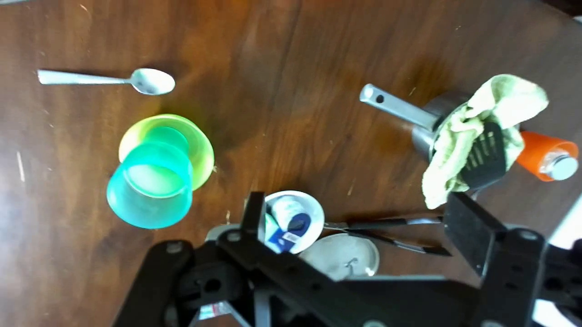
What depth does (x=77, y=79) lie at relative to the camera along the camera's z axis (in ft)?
1.41

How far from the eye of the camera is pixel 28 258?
0.53m

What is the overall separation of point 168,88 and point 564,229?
0.94m

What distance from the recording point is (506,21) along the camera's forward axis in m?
0.53

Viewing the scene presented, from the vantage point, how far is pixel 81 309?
59.5 centimetres

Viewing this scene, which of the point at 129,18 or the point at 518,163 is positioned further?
the point at 518,163

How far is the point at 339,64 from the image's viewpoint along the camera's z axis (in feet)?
1.64

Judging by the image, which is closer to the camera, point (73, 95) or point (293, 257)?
point (293, 257)

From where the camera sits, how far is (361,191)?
2.020ft

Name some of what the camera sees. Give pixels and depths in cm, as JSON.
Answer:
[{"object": "pale green cloth", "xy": [514, 97], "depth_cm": 47.4}, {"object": "teal cup", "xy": [150, 200], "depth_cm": 42.8}, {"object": "pot", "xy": [423, 139], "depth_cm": 55.1}, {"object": "yellow-green bowl", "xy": [202, 157], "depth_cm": 46.7}, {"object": "metal lid", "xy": [336, 254], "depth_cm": 66.3}, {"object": "spoon", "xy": [152, 81], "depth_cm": 45.0}]

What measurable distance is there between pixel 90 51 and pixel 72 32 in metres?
0.03

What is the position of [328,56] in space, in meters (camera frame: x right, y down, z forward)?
(0.051, -0.161, 0.490)

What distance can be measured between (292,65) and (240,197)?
232 mm

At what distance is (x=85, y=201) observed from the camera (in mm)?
507

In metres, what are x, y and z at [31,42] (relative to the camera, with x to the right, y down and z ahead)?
(-0.316, -0.149, 0.403)

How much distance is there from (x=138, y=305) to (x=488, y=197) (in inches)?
30.09

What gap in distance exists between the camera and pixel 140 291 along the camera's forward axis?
0.09 m

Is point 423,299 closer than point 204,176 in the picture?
Yes
